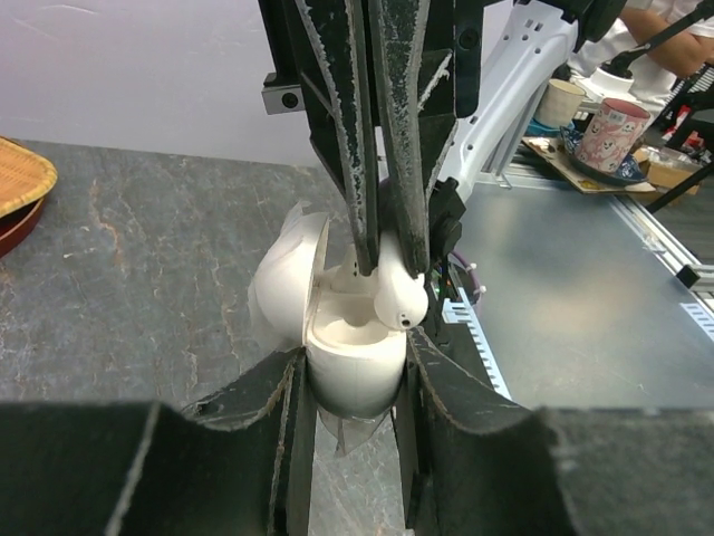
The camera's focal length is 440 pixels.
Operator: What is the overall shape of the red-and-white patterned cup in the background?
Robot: Roughly cylindrical
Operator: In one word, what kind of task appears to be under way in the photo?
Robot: Manipulation
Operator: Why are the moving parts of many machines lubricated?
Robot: Lubrication reduces friction and wear between surfaces that move against each other.
Operator: Farther one, the surface at x=384, y=333 or the surface at x=68, y=151?
Robot: surface at x=68, y=151
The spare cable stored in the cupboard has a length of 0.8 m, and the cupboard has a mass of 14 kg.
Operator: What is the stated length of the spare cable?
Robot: 0.8 m
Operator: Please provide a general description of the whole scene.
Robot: Dark gripper jaws in the foreground hold a small, open white case, while a second set of black fingers reaches down from above with a small white piece. Beneath them is a grey, marbled surface, with part of a woven item visible at the left edge. Cups and part of a person can be seen in the background at the upper right.
